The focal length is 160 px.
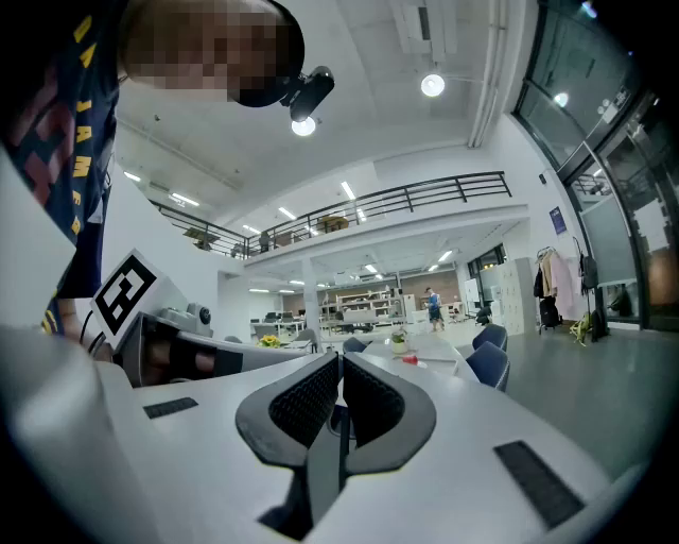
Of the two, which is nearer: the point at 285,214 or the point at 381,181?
the point at 381,181

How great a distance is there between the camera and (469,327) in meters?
4.43

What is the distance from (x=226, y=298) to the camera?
4964mm

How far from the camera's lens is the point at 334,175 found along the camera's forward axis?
4962 millimetres

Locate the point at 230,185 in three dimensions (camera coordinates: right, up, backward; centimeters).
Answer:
(-393.6, 321.1, -461.1)

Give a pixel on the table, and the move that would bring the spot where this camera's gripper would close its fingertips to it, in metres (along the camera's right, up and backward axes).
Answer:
(441,363), offset (0.539, -0.414, -0.604)

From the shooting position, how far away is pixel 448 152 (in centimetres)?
319.7

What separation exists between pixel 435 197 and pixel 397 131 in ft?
6.88

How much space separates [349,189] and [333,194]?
27.14 inches

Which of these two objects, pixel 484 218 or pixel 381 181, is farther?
pixel 381 181

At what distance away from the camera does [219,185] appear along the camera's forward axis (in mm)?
4502

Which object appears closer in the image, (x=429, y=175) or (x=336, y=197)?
(x=429, y=175)

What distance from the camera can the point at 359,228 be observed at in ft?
11.13

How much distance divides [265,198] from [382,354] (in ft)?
18.78

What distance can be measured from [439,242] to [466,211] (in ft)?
4.79

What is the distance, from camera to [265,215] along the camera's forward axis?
21.464 ft

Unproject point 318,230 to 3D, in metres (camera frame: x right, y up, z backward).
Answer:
(-0.599, 1.205, -4.126)

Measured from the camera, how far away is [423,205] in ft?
10.64
